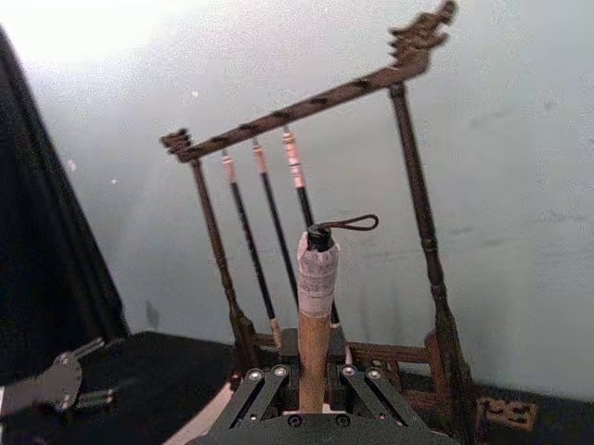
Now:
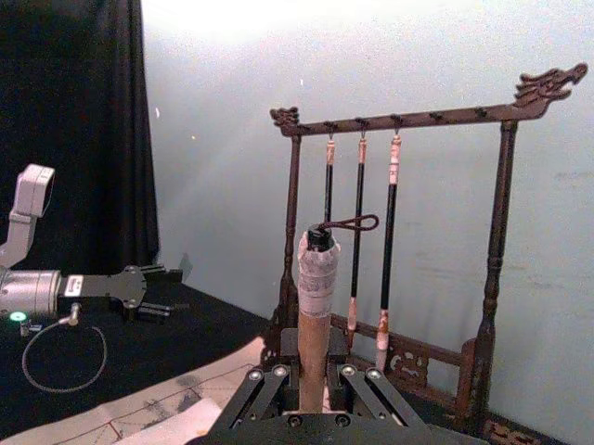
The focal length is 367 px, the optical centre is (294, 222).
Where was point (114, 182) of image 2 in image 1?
[50, 251]
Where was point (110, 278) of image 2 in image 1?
[37, 379]
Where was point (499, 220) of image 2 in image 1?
[419, 197]
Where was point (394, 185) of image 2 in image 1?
[303, 188]
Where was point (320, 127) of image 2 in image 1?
[210, 145]
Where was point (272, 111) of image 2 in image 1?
[163, 139]
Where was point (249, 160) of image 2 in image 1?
[173, 190]
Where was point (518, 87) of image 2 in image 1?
[392, 45]
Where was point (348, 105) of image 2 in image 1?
[247, 105]
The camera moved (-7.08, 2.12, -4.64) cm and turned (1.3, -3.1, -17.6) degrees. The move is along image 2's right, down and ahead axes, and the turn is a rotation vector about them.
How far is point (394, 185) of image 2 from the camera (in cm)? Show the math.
Match in image 1: (303, 188)
Lens distortion: small
Corrected for the turn = (303, 188) rotated by (-1.3, 3.1, 17.6) degrees = (331, 203)
Disparity in x = 331 − 394 = -63 px
Pixels from centre = 331 − 294 = 37 px
Depth = (focal length × move right − pixels from centre × move ahead) / disparity = (367 × (-7.08) − 37 × (-4.64)) / (-63) = (-2598.36 − (-171.68)) / (-63) = -2426.68 / (-63) = 38.5 cm
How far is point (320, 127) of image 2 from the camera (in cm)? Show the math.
Match in image 1: (210, 145)
Lens distortion: small
Corrected for the turn = (210, 145) rotated by (-1.3, 3.1, 17.6) degrees = (256, 136)
Disparity in x = 256 − 320 = -64 px
Pixels from centre = 256 − 294 = -38 px
Depth = (focal length × move right − pixels from centre × move ahead) / disparity = (367 × (-7.08) − (-38) × (-4.64)) / (-64) = (-2598.36 − 176.32) / (-64) = -2774.68 / (-64) = 43.4 cm
